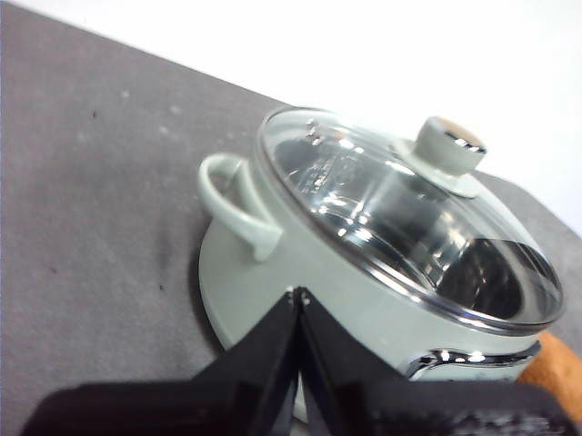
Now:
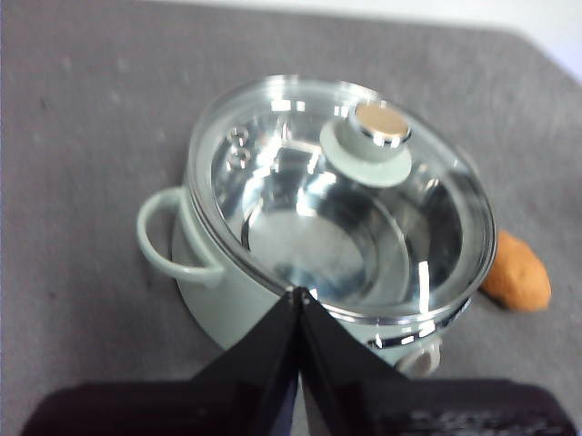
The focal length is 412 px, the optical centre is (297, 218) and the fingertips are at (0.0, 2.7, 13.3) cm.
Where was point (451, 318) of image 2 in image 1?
[521, 357]
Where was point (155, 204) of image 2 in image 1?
[217, 164]
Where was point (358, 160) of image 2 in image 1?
[431, 166]
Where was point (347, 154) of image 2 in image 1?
[421, 160]
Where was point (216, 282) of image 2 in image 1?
[271, 247]
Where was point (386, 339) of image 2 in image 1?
[453, 351]
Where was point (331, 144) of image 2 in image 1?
[405, 151]
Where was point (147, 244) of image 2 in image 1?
[208, 187]
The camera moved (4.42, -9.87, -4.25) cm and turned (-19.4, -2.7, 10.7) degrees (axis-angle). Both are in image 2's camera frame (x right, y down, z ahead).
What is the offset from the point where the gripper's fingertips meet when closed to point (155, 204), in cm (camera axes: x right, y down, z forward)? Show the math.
Same point in image 1: (217, 164)
Lens distortion: small
With the camera's turn undone = (217, 164) rotated by (19.4, 2.7, -10.7) degrees = (207, 28)
Disparity in y = 28 - 204 = -176 px
Pixels from centre = 28 - 218 = -190 px
Depth = (focal length × move down - pixels from centre × move ahead) / disparity = (412 × (-9.87) - (-190) × (-4.25)) / (-176) = (-4066.44 - 807.5) / (-176) = -4873.94 / (-176) = 27.7 cm
Right of the camera = (x - centre x) × depth / focal length = (155 - 297) × 27.7 / 412 = -9.5 cm
Down from the camera = (y - centre y) × depth / focal length = (204 - 218) × 27.7 / 412 = -0.9 cm
Offset = (right, down, depth) - fingertips = (-9.5, -0.9, 27.7) - (0.0, 2.7, 13.3) = (-9.5, -3.6, 14.4) cm
Between the fingers? no
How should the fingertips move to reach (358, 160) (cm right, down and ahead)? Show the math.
Same point in image 1: (431, 166)
Lens distortion: small
With the camera's turn undone = (431, 166) rotated by (19.4, 2.7, -10.7) degrees = (443, -21)
Disparity in y = -21 - 160 = -181 px
Pixels from centre = -21 - 218 = -239 px
Depth = (focal length × move down - pixels from centre × move ahead) / disparity = (412 × (-9.87) - (-239) × (-4.25)) / (-181) = (-4066.44 - 1015.75) / (-181) = -5082.19 / (-181) = 28.1 cm
Right of the camera = (x - centre x) × depth / focal length = (358 - 297) × 28.1 / 412 = 4.2 cm
Down from the camera = (y - centre y) × depth / focal length = (160 - 218) × 28.1 / 412 = -4.0 cm
Offset = (right, down, depth) - fingertips = (4.2, -4.0, 28.1) - (0.0, 2.7, 13.3) = (4.2, -6.7, 14.8) cm
Between the fingers? no
